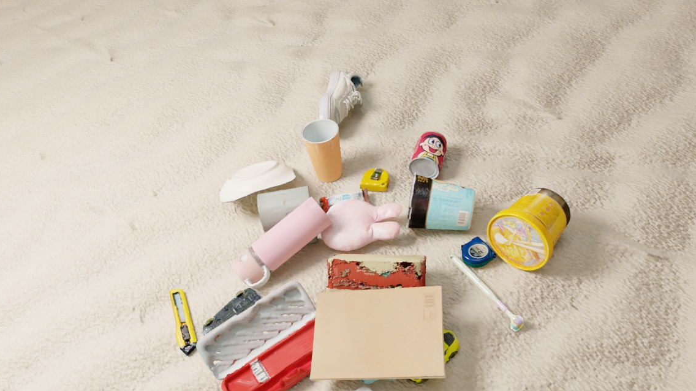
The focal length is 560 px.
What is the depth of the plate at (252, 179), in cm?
119.1
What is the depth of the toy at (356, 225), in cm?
109.1
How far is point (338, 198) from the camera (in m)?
1.147
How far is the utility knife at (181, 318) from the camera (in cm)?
102.1
